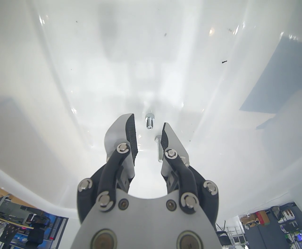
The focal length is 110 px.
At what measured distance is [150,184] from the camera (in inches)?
11.40

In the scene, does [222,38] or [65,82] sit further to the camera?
[65,82]

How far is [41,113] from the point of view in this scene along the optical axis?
0.152m

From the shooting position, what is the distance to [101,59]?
0.350ft

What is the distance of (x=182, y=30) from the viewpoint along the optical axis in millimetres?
90

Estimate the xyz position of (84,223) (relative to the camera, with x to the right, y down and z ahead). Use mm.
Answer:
(-30, 47, 51)

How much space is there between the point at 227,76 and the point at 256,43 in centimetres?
3.5

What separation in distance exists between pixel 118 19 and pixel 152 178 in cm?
27.8

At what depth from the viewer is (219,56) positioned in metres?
0.100

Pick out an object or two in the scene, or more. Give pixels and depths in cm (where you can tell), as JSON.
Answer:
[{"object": "short bolt", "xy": [149, 119], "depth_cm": 14.2}, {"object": "longer bolt", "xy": [159, 149]}]

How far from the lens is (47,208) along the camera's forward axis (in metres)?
0.114

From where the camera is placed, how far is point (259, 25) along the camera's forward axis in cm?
8.1

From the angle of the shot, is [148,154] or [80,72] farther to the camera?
[148,154]

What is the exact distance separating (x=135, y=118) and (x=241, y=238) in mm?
5315

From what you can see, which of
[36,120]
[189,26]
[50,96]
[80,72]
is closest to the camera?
[189,26]

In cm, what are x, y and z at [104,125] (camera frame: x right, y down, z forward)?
(-6.0, -0.2, 16.0)

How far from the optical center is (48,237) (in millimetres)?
3307

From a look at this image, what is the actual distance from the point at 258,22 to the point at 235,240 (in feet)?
17.159
